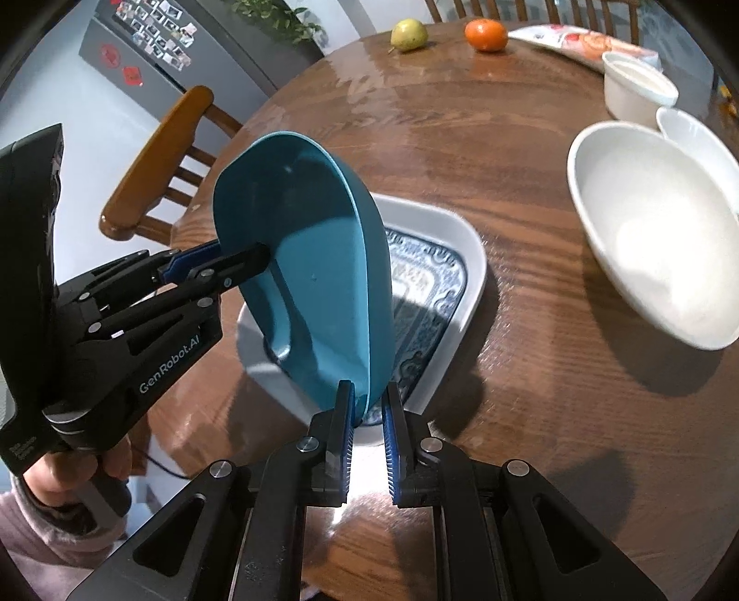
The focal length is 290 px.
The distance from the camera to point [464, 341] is 6.2 in.
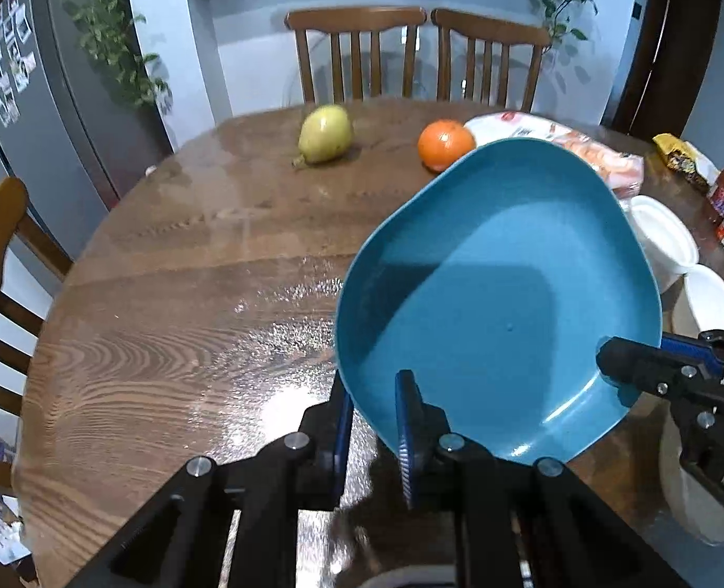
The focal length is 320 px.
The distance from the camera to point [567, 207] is 4.3 in.
